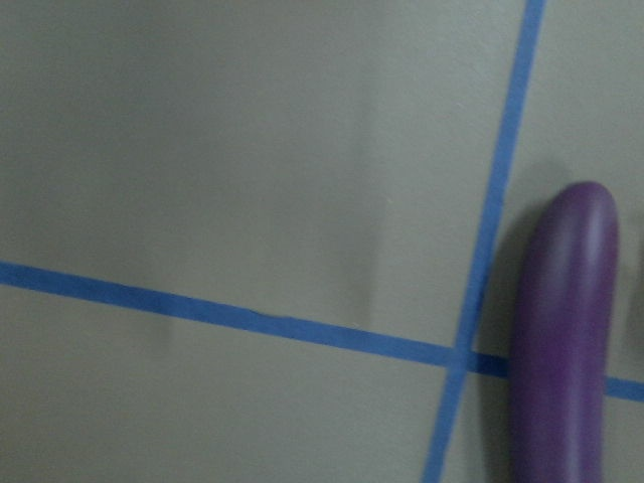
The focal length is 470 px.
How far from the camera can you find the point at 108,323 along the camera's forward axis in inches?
8.05

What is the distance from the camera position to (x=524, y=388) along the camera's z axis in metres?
0.20

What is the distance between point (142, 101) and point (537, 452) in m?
0.23

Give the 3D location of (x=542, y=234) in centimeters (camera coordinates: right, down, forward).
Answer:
(9.6, -0.4, 20.4)

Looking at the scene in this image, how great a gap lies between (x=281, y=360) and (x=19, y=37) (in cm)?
18.1

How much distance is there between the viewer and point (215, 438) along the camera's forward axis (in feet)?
0.69

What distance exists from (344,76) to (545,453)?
0.18 m

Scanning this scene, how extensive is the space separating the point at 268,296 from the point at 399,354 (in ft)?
0.22

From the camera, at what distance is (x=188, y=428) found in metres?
0.21

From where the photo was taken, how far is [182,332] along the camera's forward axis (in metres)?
0.21

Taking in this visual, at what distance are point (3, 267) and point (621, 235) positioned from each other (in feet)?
0.94

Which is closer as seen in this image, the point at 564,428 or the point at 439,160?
the point at 564,428

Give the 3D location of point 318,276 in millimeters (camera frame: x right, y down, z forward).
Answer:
(-2, 15, 215)

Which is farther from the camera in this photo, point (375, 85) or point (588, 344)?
point (375, 85)

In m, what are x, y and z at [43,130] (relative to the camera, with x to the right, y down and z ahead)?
(-0.120, -0.049, 0.201)

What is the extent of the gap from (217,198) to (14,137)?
0.09m

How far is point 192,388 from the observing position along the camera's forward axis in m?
0.21

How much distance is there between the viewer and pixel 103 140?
20.4 cm

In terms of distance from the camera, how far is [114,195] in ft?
0.67

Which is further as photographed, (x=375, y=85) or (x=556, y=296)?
(x=375, y=85)

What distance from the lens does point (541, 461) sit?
0.638 ft
